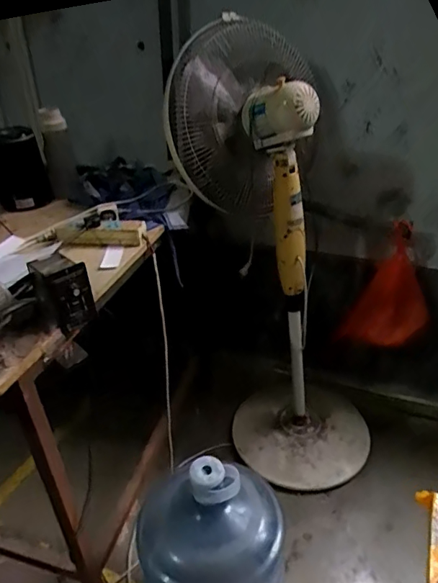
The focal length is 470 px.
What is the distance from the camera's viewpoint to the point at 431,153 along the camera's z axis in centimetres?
113.1

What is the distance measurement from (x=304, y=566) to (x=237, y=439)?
0.36 meters

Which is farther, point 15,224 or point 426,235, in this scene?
point 426,235

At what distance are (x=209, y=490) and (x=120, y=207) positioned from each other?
24.11 inches

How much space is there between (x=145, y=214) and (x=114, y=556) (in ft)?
2.62

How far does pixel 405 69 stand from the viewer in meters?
1.08

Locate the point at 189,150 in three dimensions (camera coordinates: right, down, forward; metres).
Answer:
(-0.065, -0.306, 1.013)

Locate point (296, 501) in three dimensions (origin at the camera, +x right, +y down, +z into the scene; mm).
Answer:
(197, 534, 1190)

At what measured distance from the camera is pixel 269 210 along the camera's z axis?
109.9 cm

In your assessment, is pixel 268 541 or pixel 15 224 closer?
pixel 268 541

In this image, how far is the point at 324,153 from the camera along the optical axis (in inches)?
48.12

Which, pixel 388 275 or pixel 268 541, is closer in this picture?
pixel 268 541

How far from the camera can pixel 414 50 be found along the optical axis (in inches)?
41.47

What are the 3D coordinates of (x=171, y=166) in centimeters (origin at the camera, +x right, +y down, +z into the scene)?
(-12.0, -31.3, 117.1)

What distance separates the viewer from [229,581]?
74.2cm

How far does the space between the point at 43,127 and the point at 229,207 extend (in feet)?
1.66

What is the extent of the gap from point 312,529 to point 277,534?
38.4cm

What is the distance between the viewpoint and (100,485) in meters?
1.10

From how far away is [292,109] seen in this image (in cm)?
89.5

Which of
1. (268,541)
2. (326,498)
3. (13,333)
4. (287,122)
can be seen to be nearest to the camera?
(13,333)

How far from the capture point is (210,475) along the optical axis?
2.441 feet

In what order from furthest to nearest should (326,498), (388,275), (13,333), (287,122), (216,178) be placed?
(388,275), (326,498), (216,178), (287,122), (13,333)

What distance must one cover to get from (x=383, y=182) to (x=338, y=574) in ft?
3.06
